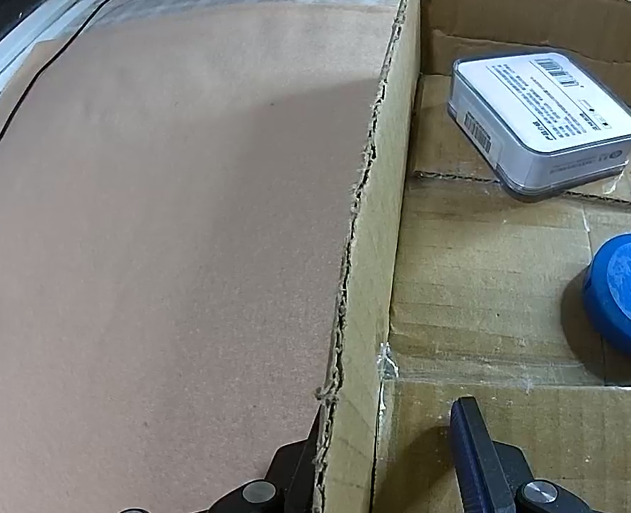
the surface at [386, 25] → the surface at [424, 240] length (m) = 0.178
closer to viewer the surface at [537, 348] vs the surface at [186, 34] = surface at [537, 348]
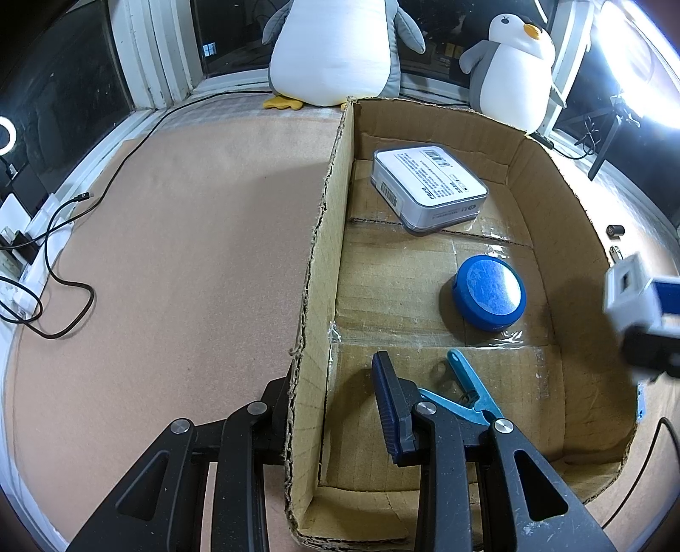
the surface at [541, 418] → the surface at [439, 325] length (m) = 0.093
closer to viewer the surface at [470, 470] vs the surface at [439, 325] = surface at [470, 470]
